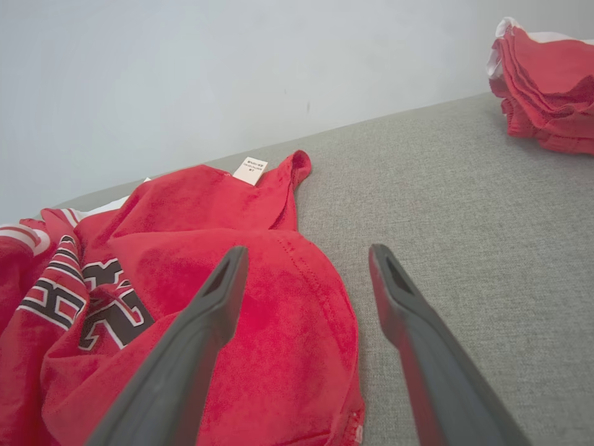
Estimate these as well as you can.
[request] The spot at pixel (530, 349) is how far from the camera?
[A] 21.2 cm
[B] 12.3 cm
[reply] [B] 12.3 cm
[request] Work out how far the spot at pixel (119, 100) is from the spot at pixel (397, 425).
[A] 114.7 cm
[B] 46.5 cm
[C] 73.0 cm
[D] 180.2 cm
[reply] [C] 73.0 cm
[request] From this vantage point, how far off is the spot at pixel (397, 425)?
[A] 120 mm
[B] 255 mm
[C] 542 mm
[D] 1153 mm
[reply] [A] 120 mm
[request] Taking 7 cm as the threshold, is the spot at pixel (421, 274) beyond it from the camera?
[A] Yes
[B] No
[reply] [A] Yes
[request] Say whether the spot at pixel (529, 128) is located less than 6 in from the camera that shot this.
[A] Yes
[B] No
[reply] [B] No
